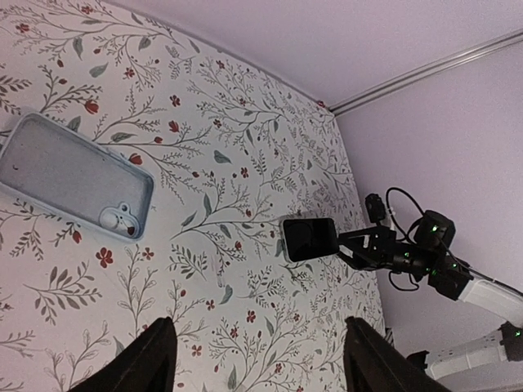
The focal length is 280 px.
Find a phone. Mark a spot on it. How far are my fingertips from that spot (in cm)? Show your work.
Where the fingertips would meet: pixel (259, 333), depth ≈ 9.4 cm
Phone: pixel (309, 238), depth ≈ 47.6 cm
Ahead = object depth − fingertip depth = 47.6 − 9.4 = 38.2 cm
Right of the fingertips ≈ 8.7 cm
Down from the fingertips ≈ 3.0 cm
Total distance = √(ahead² + right² + down²) = √(38.2² + 8.7² + 3.0²) = 39.3 cm
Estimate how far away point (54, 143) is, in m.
0.202
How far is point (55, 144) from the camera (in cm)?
20.2
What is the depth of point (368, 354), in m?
0.069
